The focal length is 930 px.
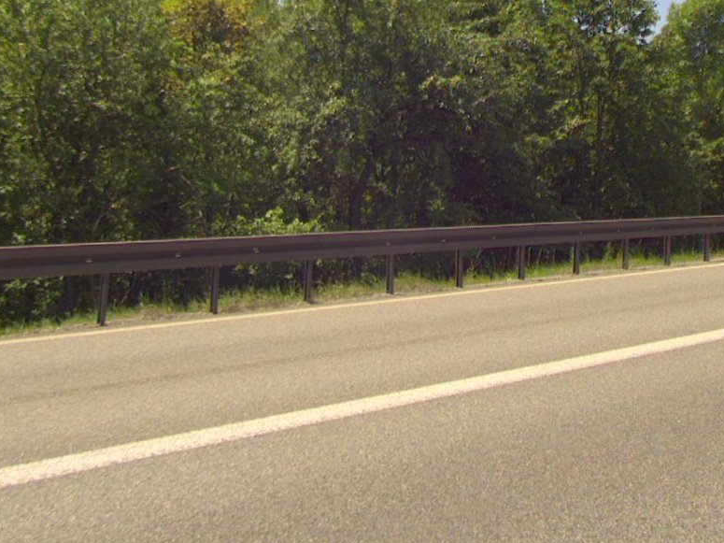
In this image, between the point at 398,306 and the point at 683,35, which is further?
the point at 683,35

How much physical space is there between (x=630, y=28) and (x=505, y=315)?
1896 cm

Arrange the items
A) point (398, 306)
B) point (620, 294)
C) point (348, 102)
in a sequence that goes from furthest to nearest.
point (348, 102)
point (620, 294)
point (398, 306)

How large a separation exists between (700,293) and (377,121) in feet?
34.8

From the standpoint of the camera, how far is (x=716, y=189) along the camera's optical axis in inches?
1209

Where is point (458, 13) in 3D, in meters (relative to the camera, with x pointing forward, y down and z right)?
(22.58, -6.17, 2.41)

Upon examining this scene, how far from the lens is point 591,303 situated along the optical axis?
1074 centimetres

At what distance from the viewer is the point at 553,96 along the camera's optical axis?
26572 millimetres

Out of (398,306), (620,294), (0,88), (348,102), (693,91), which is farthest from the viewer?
(693,91)

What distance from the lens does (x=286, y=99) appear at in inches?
866

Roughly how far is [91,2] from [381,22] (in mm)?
5803

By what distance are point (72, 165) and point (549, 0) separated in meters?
14.8

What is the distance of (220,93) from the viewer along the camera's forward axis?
2041 centimetres

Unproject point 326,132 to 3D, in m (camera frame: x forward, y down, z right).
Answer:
(21.32, -3.11, -0.80)

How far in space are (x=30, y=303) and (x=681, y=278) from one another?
13.4 m

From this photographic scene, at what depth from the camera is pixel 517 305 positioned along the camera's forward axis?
1060 cm

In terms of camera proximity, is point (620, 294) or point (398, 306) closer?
point (398, 306)

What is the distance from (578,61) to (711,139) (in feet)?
21.4

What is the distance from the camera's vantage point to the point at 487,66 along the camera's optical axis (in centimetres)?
1905

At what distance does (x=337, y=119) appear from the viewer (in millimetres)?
18749

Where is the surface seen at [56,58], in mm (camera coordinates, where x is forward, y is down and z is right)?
(16367, -3652, -5432)

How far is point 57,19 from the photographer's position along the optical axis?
17.9 m

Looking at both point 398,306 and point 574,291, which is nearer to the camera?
point 398,306
